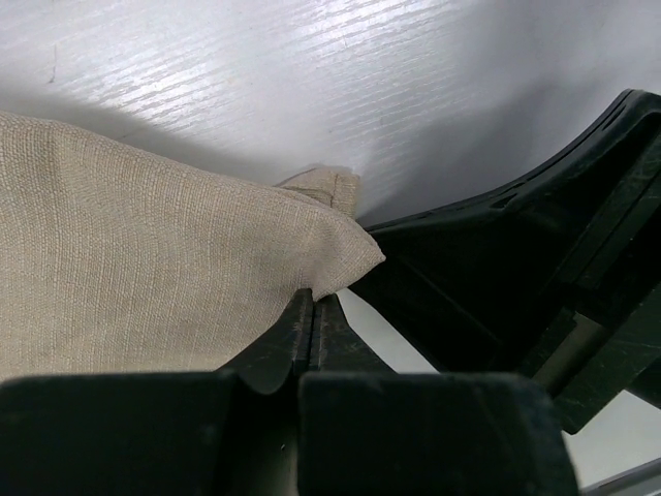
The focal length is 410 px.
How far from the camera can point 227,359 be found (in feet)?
0.594

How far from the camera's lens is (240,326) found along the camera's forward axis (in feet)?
0.568

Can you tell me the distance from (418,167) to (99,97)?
0.124 meters

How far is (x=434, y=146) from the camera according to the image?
0.168 m

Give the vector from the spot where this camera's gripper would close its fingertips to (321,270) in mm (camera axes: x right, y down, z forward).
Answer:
(1, -10, 1)

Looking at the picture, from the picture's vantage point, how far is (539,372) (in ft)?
0.370

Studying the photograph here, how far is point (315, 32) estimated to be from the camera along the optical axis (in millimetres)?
145

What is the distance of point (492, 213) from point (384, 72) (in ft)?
0.234

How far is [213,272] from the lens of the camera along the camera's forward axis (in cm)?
16.0

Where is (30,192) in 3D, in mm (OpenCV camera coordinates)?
(-105, -21, 138)

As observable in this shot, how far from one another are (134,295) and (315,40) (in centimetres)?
11.9

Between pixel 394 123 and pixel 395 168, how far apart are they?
0.018 metres

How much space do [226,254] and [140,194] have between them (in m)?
0.037

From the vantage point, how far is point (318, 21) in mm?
144

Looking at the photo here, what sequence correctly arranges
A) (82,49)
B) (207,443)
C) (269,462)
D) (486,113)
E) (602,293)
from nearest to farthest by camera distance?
1. (207,443)
2. (269,462)
3. (602,293)
4. (82,49)
5. (486,113)

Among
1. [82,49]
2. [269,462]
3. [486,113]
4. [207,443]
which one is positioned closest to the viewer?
[207,443]

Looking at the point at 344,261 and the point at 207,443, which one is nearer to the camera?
the point at 207,443

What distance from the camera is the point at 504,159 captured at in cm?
17.5

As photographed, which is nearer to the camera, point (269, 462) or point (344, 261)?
point (269, 462)

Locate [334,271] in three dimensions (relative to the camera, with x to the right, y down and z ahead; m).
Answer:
(0.000, 0.006, 0.144)

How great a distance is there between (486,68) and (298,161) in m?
0.083

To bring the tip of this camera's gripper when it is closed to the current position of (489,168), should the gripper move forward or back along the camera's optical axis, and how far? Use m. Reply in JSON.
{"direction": "forward", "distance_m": 0.026}

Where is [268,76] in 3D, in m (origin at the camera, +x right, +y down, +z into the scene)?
(-0.024, -0.065, 0.148)

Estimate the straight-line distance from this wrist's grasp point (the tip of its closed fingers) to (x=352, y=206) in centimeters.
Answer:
4.3

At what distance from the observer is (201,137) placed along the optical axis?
0.502 feet

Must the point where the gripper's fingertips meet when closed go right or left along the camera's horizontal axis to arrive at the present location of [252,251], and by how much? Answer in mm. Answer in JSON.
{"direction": "left", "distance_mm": 25}
